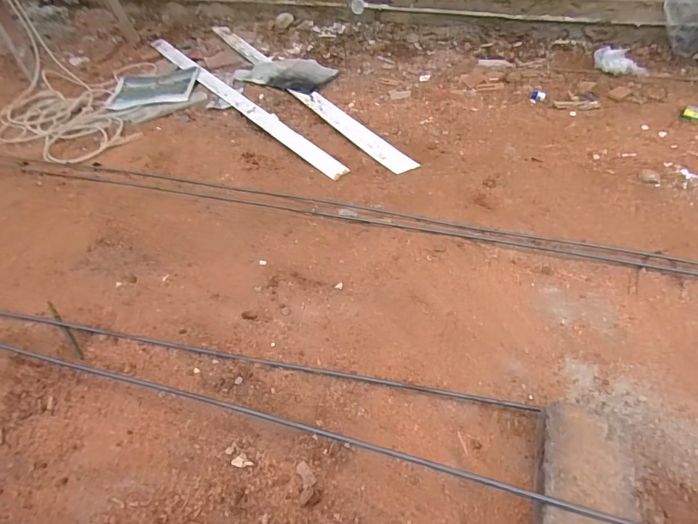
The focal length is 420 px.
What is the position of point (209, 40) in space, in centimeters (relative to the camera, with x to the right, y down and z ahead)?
(-66.0, -104.3, 197.6)

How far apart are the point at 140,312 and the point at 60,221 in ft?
1.512

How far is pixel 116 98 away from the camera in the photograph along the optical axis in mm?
1678

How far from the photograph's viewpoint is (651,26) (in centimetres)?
159.3

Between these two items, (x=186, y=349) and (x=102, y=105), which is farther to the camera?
(x=102, y=105)

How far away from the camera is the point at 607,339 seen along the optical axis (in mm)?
740

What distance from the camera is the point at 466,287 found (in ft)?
2.749

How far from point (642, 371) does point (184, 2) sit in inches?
108.12

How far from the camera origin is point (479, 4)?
5.879 ft

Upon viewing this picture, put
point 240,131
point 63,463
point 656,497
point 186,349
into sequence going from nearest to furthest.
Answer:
point 656,497 → point 63,463 → point 186,349 → point 240,131

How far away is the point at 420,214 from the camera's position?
1.032m

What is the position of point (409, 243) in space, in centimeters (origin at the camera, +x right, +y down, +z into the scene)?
(13.6, -4.1, 94.8)

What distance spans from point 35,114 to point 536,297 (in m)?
1.892

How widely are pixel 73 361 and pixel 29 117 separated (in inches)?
53.49

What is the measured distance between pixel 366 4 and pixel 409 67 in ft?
1.737

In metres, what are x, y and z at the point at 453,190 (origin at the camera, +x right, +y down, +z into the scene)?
(0.273, -0.186, 1.094)

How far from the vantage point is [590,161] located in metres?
1.149

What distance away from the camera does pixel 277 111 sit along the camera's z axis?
4.994 feet

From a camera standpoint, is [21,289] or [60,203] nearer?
[21,289]

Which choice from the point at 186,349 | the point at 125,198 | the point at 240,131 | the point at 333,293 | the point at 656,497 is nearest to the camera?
the point at 656,497

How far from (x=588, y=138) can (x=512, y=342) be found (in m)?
0.803

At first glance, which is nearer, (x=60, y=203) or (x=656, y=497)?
(x=656, y=497)

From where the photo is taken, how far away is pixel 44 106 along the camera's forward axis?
5.449 feet
